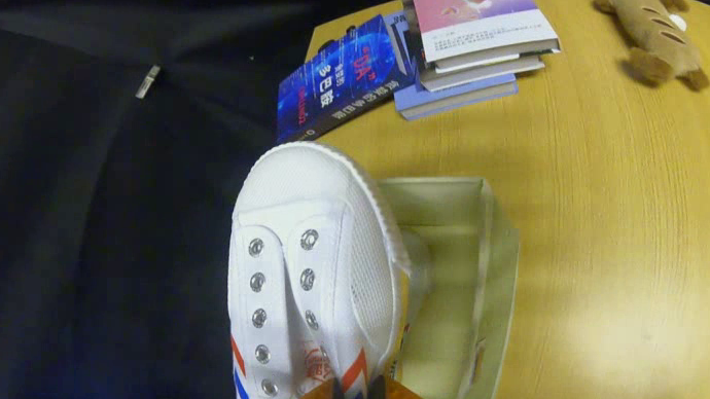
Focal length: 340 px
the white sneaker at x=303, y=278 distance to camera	4.9 in
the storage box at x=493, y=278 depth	8.4 in
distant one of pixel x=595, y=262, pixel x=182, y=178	pixel x=182, y=178
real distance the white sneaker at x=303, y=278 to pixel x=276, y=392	2.2 in
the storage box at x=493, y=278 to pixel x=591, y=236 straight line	6.8 in
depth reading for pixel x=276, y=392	4.5 in
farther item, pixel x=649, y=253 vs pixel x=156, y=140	pixel x=156, y=140
